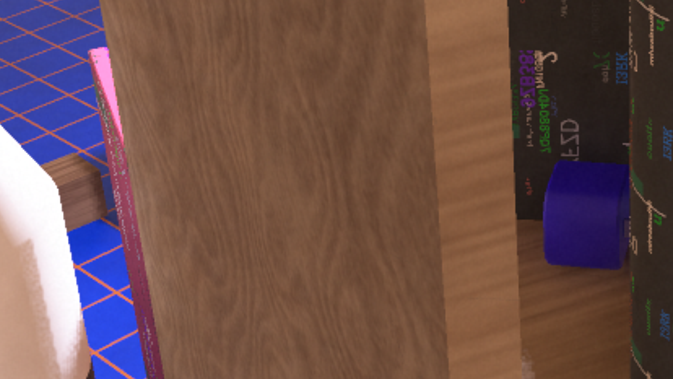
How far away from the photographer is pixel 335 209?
0.328m

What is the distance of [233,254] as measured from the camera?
44.2 centimetres

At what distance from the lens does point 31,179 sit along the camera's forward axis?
1.991 ft

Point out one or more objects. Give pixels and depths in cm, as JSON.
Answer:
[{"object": "cube", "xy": [77, 189], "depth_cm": 105.8}, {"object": "charger", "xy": [587, 215], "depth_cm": 47.8}]

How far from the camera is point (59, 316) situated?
0.620m

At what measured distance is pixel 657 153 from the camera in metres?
0.373

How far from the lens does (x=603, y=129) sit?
49.9 centimetres
